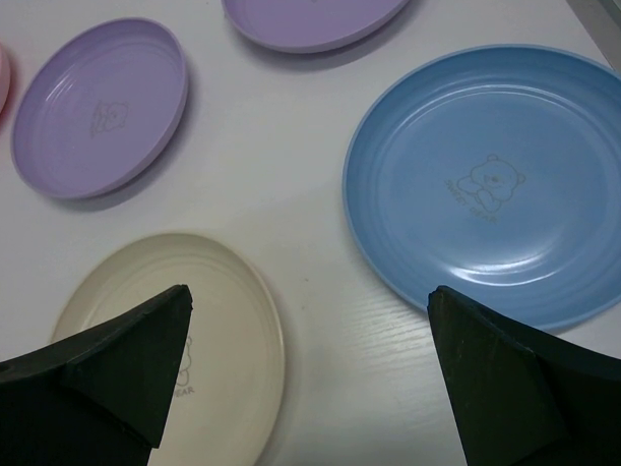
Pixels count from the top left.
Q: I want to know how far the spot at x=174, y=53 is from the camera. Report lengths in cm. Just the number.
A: 39.2
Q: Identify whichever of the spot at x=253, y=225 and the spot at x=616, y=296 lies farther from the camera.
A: spot at x=253, y=225
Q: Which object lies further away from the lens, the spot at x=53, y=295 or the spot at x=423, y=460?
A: spot at x=53, y=295
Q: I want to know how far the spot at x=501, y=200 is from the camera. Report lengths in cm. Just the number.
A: 26.6
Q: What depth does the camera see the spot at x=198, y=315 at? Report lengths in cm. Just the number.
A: 30.2
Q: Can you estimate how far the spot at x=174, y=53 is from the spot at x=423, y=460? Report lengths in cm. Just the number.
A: 40.2
